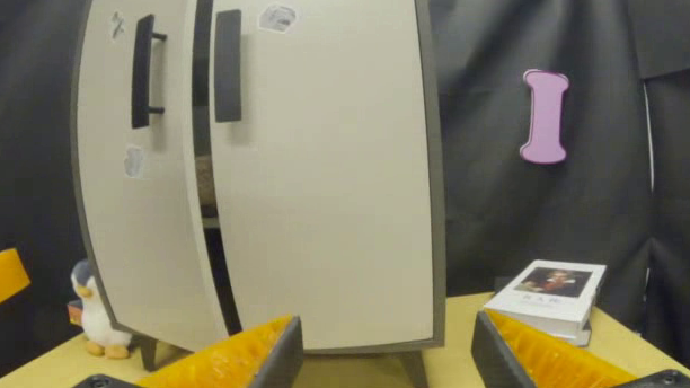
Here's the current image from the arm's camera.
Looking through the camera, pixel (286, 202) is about 40.1 centimetres away.
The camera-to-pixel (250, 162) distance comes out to 39.1 centimetres.
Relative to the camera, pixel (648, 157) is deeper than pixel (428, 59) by 41.6 centimetres.
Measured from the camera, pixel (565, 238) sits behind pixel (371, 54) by 53.1 centimetres.
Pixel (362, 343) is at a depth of 43.4 centimetres.
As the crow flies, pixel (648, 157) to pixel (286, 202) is 105.5 centimetres.
